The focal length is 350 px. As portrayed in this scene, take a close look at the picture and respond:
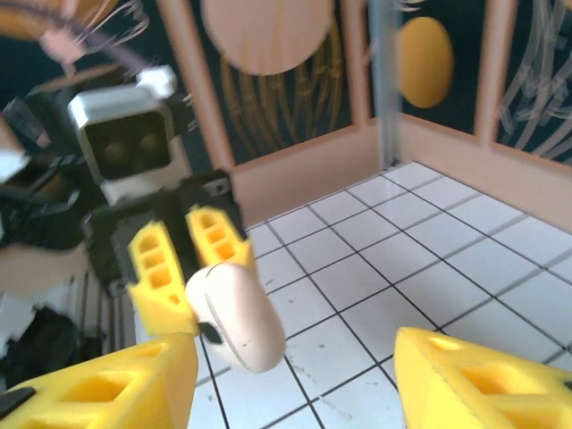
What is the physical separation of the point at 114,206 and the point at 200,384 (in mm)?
355

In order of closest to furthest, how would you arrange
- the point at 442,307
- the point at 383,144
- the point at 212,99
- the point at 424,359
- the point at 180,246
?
the point at 424,359, the point at 180,246, the point at 442,307, the point at 212,99, the point at 383,144

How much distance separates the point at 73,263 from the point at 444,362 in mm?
803

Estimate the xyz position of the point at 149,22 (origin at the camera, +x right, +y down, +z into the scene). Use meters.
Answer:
(-0.232, -0.334, 0.597)

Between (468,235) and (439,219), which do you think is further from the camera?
(439,219)

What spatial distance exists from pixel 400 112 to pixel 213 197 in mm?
749

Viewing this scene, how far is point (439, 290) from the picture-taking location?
20.88 inches

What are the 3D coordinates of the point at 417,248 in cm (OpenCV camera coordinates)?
(23.0, 5.3, 61.4)

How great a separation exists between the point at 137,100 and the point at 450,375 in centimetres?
17.4

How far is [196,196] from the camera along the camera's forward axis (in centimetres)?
21.5

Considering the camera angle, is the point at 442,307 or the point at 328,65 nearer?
the point at 442,307

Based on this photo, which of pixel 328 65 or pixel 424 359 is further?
pixel 328 65

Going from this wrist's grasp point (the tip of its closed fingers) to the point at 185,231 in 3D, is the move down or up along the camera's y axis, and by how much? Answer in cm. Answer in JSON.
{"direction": "up", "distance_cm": 2.6}

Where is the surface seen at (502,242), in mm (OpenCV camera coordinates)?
(364, 41, 587)

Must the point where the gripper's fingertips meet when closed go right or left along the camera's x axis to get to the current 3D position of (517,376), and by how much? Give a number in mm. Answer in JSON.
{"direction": "right", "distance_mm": 41}

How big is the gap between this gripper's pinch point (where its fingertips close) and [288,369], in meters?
0.41

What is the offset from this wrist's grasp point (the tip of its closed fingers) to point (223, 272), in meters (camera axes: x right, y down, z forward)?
(-0.028, -0.012, 0.054)

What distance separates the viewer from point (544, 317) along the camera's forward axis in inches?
18.11

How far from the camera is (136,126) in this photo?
0.17m

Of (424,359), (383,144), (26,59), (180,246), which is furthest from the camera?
(383,144)

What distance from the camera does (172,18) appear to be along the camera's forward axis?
0.61 metres

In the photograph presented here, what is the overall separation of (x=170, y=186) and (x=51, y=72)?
0.51 meters

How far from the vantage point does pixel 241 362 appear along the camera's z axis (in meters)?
0.15

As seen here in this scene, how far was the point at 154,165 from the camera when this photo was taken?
0.19 metres

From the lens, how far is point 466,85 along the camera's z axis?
2.139ft

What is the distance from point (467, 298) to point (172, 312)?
0.48 m

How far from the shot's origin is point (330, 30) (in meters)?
0.73
